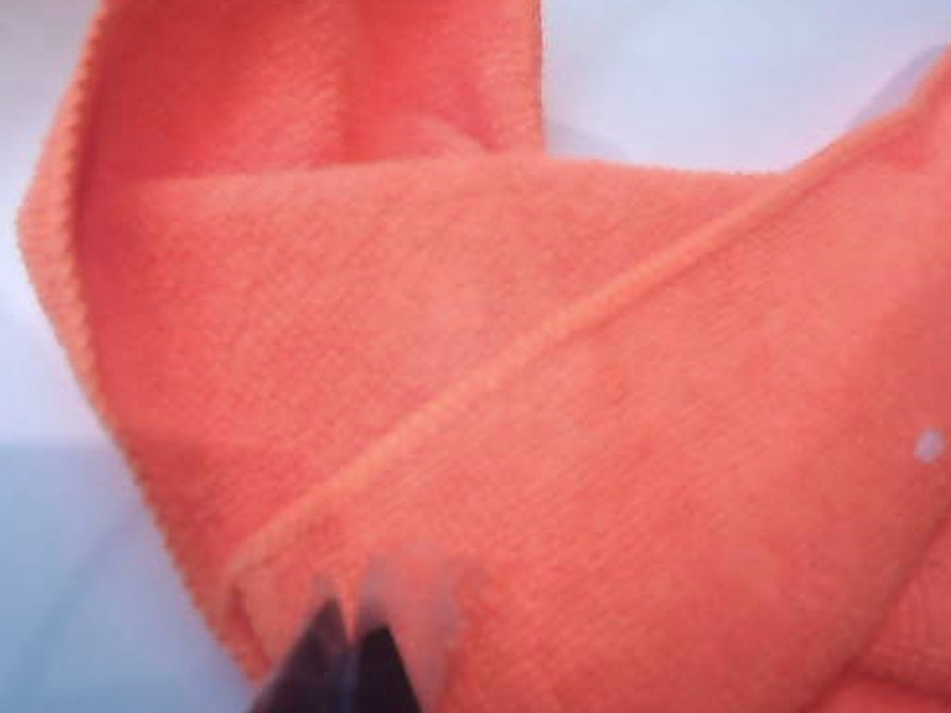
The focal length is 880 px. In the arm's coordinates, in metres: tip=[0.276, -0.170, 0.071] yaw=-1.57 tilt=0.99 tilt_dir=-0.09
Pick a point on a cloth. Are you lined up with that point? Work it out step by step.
Cloth: at (709, 420)
Where the gripper would land if lowered straight down: (330, 671)
Offset right in the image ≈ 0.052 m
Offset up in the image ≈ 0.034 m
Image right, in the arm's axes = (cos(yaw), sin(yaw)) = (cos(-1.57), sin(-1.57)) = (0.001, -1.000)
Image up, in the arm's axes = (-sin(yaw), cos(yaw)) = (1.000, 0.001)
Move = offset right × image right + offset up × image up = 0.052 × (0.001, -1.000) + 0.034 × (1.000, 0.001) = (0.034, -0.052) m
Goal = tip + move = (0.276, -0.170) + (0.034, -0.052) = (0.310, -0.222) m
Length of the move = √(0.034² + (-0.052)²) = 0.062 m
Lined up (within 0.02 m)? 0.062 ≥ 0.02, so no
